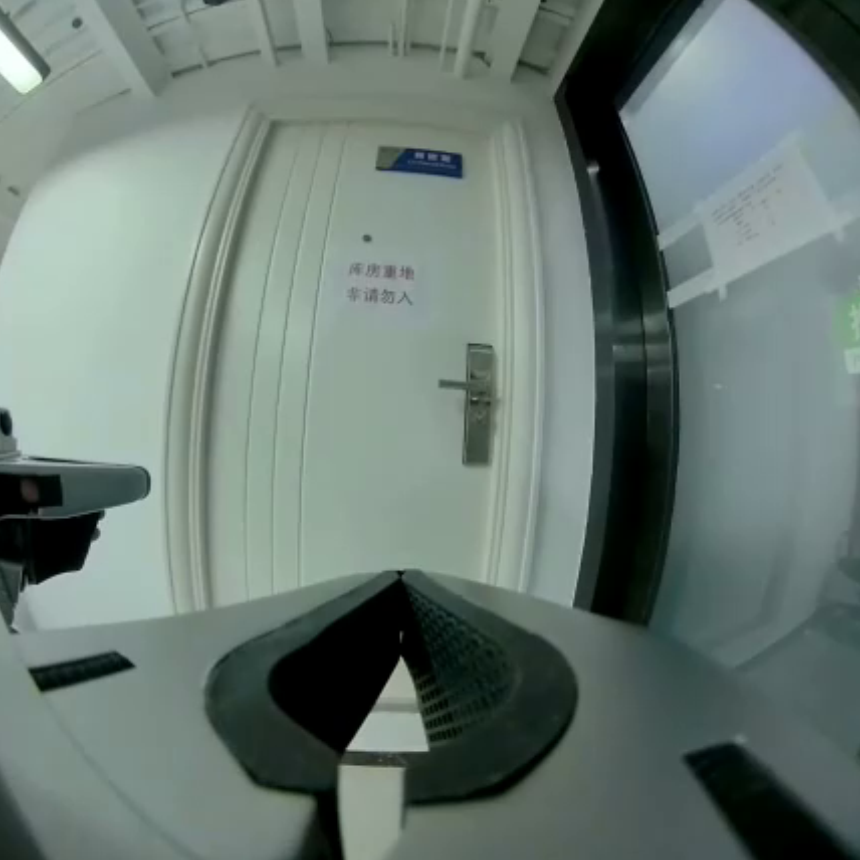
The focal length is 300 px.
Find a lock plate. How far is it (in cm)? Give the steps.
Location: (475, 404)
Edges: (468, 346), (468, 465)
Span in pixels = 465 - 346 = 119 px
Physical span ≈ 32.9 cm
Distance = focal length × physical span / span in pixels = 300 × 32.9 / 119 = 82.9 cm
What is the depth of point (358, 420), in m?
0.806
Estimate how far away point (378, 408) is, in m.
0.810
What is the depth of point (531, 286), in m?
0.790
